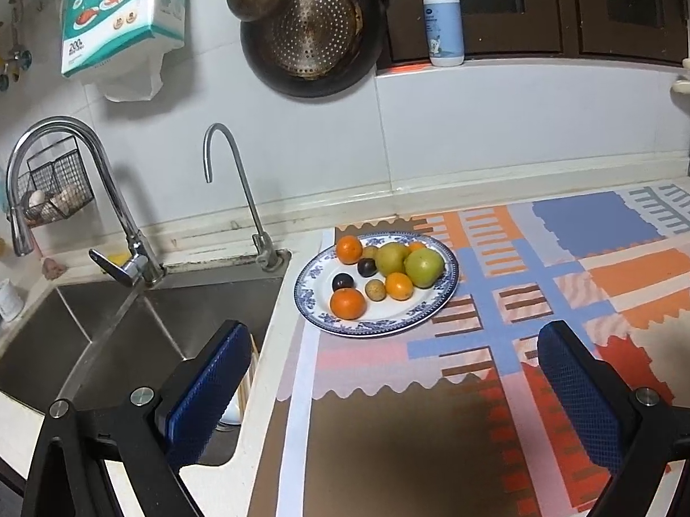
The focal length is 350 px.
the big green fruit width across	4.7 cm
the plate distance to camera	45.9 cm
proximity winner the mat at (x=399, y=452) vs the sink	The mat
